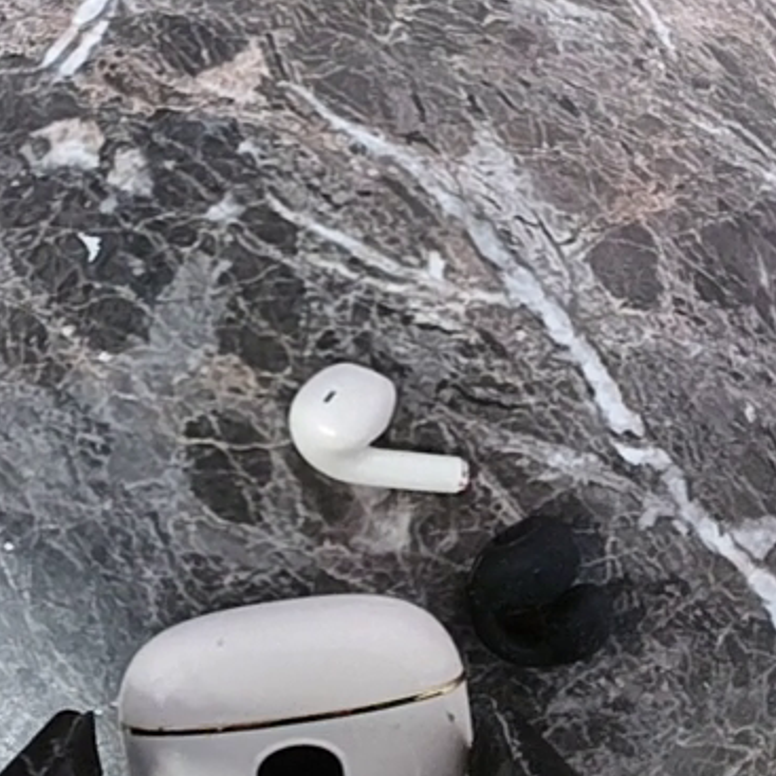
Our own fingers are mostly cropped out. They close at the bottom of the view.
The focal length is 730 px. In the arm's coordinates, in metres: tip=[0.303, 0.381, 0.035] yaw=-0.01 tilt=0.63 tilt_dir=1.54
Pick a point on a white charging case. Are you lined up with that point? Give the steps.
White charging case: pixel (299, 686)
Going straight down, the gripper lands at: (284, 750)
Error right in the picture ≈ 0.002 m
Error up in the picture ≈ 0.010 m
Picture right, in the arm's axes = (cos(yaw), sin(yaw)) = (cos(-0.01), sin(-0.01)) = (1.000, -0.010)
Picture up, in the arm's axes = (-sin(yaw), cos(yaw)) = (0.010, 1.000)
Move = error right × picture right + error up × picture up = 0.002 × (1.000, -0.010) + 0.010 × (0.010, 1.000) = (0.002, 0.010) m
Target = tip + move = (0.303, 0.381) + (0.002, 0.010) = (0.305, 0.391) m
Length of the move = √(0.002² + 0.010²) = 0.010 m
Lined up (within 0.02 m)? 0.010 < 0.02, so yes
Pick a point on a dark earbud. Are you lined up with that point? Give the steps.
Dark earbud: pixel (540, 593)
Going straight down, the gripper lands at: (284, 750)
Error right in the picture ≈ 0.040 m
Error up in the picture ≈ 0.020 m
Picture right, in the arm's axes = (cos(yaw), sin(yaw)) = (cos(-0.01), sin(-0.01)) = (1.000, -0.010)
Picture up, in the arm's axes = (-sin(yaw), cos(yaw)) = (0.010, 1.000)
Move = error right × picture right + error up × picture up = 0.040 × (1.000, -0.010) + 0.020 × (0.010, 1.000) = (0.040, 0.020) m
Target = tip + move = (0.303, 0.381) + (0.040, 0.020) = (0.343, 0.401) m
Length of the move = √(0.040² + 0.020²) = 0.045 m
Lined up (within 0.02 m)? 0.045 ≥ 0.02, so no
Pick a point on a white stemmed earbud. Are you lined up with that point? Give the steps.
White stemmed earbud: pixel (368, 440)
Going straight down, the gripper lands at: (284, 750)
Error right in the picture ≈ 0.014 m
Error up in the picture ≈ 0.046 m
Picture right, in the arm's axes = (cos(yaw), sin(yaw)) = (cos(-0.01), sin(-0.01)) = (1.000, -0.010)
Picture up, in the arm's axes = (-sin(yaw), cos(yaw)) = (0.010, 1.000)
Move = error right × picture right + error up × picture up = 0.014 × (1.000, -0.010) + 0.046 × (0.010, 1.000) = (0.014, 0.046) m
Target = tip + move = (0.303, 0.381) + (0.014, 0.046) = (0.317, 0.427) m
Length of the move = √(0.014² + 0.046²) = 0.048 m
Lined up (within 0.02 m)? 0.048 ≥ 0.02, so no
